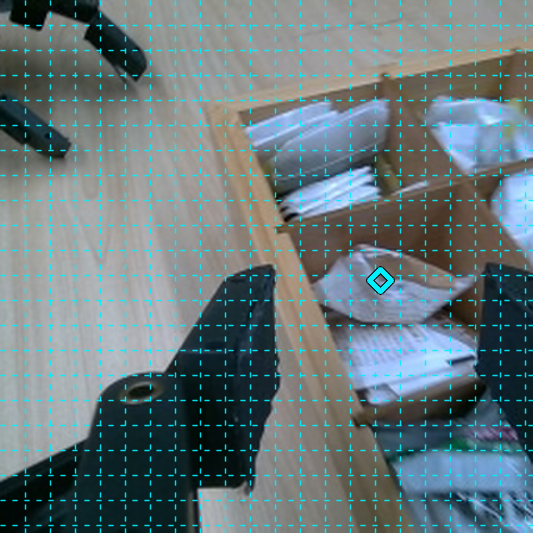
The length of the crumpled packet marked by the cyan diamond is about 0.047m.
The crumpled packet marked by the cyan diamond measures 0.027m across.
